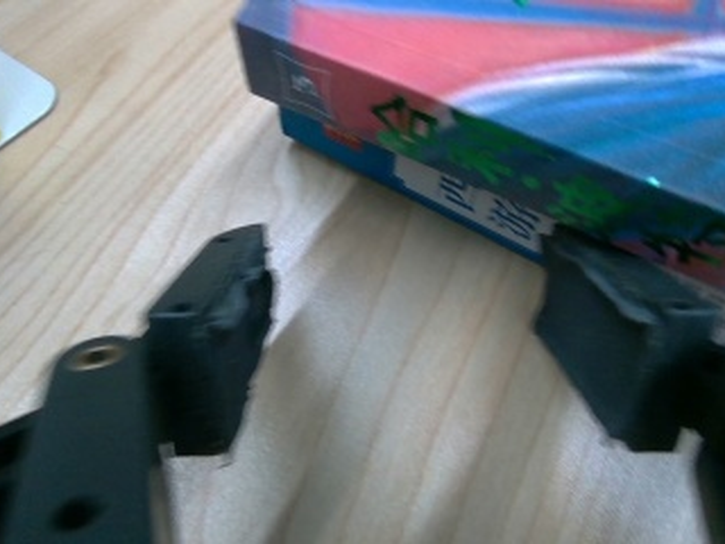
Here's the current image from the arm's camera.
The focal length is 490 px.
Q1. Determine whether the spot at <653, 39> is positioned farther from the camera than the spot at <365, 266>.
A1. No.

Q2. What distance separates the spot at <651, 404> from the camera (cm)? Roughly is fine.
A2. 7

Q3. depth from camera for the spot at <615, 75>
Use cm. Roughly is fine.
A3. 8

Q4. What's the z-distance of the spot at <200, 415> from the camera (cm)? Roughly is fine.
A4. 7

Q5. In this picture, how far from the camera is the spot at <567, 137> (cm)? Roughly is fine.
A5. 7

Q6. Give me the depth of the spot at <300, 522>. Use cm. Roughly is fine.
A6. 9

